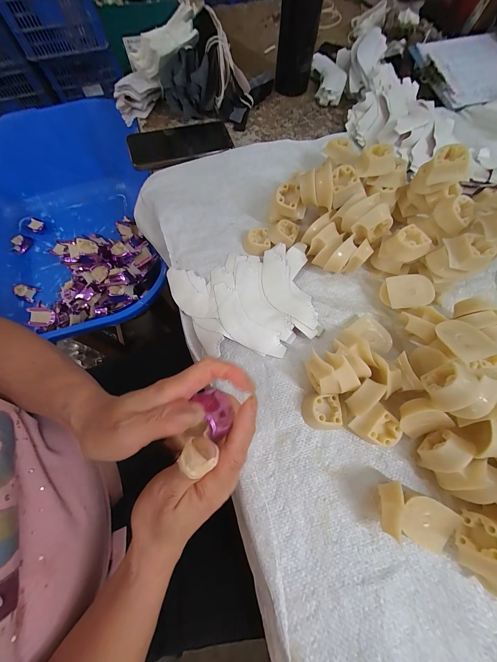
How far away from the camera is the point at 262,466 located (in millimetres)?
242

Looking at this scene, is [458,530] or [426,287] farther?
[426,287]

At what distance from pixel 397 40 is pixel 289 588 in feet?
3.040

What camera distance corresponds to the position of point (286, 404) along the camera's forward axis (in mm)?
264

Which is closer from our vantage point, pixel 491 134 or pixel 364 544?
pixel 364 544

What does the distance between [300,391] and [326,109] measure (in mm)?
535

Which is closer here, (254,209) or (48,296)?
(254,209)

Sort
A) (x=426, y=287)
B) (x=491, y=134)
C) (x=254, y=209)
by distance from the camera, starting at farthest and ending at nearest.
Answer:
(x=491, y=134) > (x=254, y=209) > (x=426, y=287)

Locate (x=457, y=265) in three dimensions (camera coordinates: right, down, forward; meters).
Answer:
(0.217, -0.068, 0.256)

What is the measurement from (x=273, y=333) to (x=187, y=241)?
176mm

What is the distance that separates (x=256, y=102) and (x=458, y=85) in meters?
0.368

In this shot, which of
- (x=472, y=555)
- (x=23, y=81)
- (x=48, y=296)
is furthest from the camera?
(x=23, y=81)

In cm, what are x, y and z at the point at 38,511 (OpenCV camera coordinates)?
(-17.0, 14.7, 20.0)

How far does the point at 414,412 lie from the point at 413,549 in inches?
4.85

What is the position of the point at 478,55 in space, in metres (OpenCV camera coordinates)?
(0.444, -0.533, 0.476)

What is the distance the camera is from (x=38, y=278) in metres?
0.619

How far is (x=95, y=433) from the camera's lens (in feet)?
0.548

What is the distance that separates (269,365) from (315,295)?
0.109 metres

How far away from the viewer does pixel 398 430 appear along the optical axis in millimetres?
236

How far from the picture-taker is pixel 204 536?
45.1cm

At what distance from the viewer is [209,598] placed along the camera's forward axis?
0.396 metres

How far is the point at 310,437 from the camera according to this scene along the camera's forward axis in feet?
0.830

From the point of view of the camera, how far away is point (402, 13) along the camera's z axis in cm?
51.2
